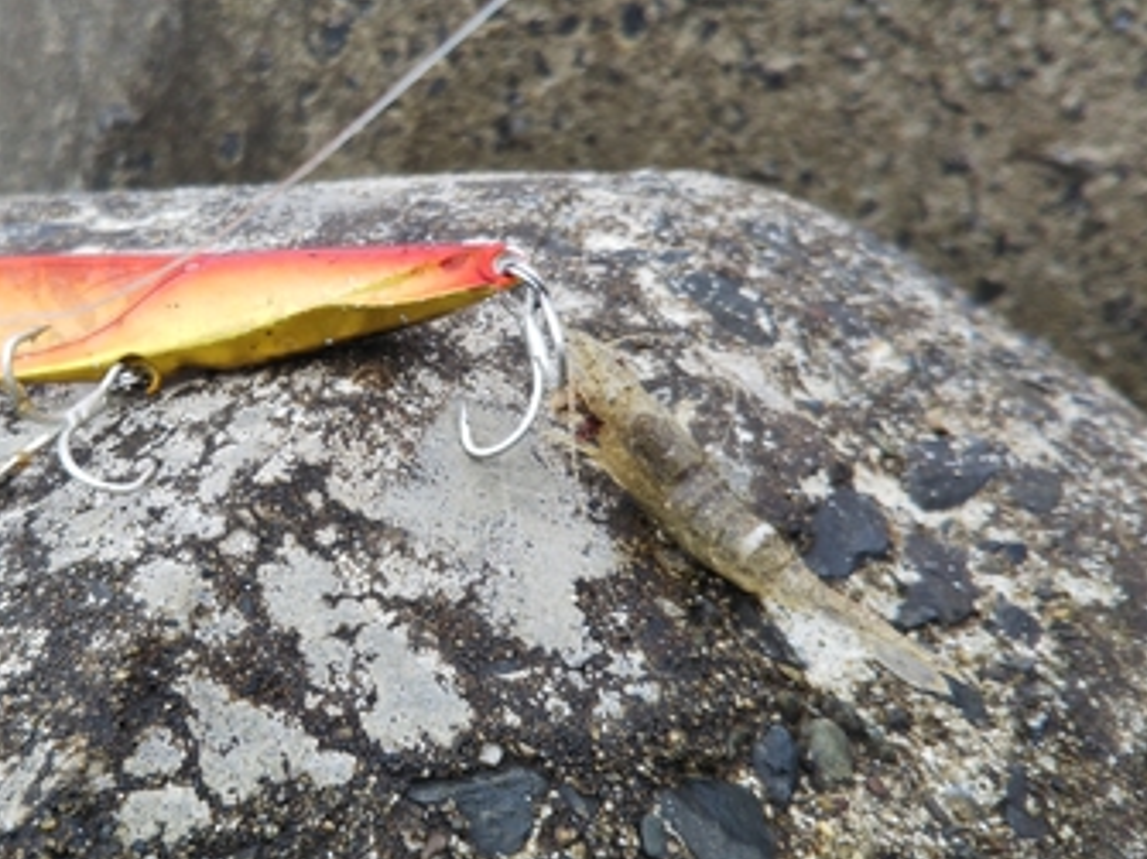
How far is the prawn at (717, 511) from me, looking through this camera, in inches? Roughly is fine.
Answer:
12
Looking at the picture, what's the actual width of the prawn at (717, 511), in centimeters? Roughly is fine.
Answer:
1
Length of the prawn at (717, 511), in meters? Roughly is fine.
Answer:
0.06
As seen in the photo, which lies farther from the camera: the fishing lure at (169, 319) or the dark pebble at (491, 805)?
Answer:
fishing lure
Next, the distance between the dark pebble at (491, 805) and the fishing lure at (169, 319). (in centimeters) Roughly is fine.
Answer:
8
